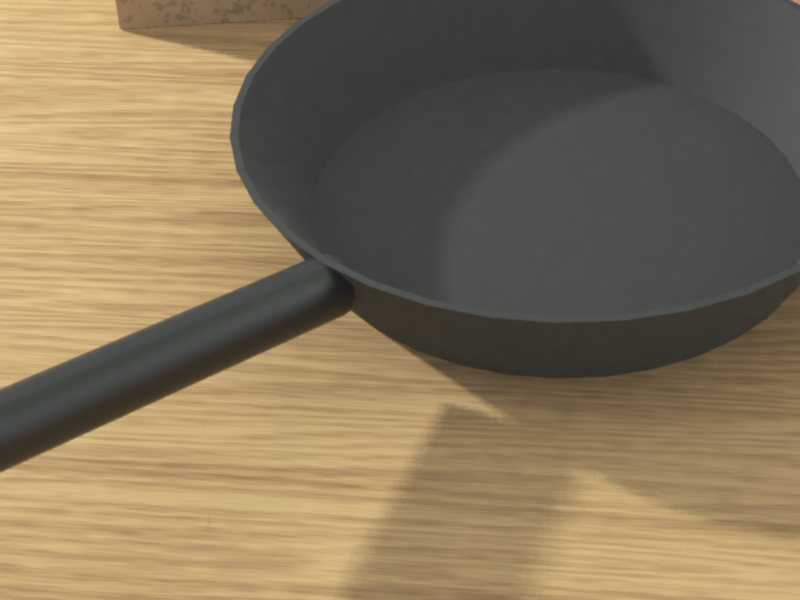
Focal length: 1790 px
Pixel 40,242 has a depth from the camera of 67.4cm.
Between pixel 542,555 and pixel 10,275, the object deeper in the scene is pixel 10,275.
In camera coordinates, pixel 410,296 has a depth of 57.0cm.
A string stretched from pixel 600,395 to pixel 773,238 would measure 10.4cm.
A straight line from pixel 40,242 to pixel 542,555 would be 24.3cm long.
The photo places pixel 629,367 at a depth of 59.9cm.
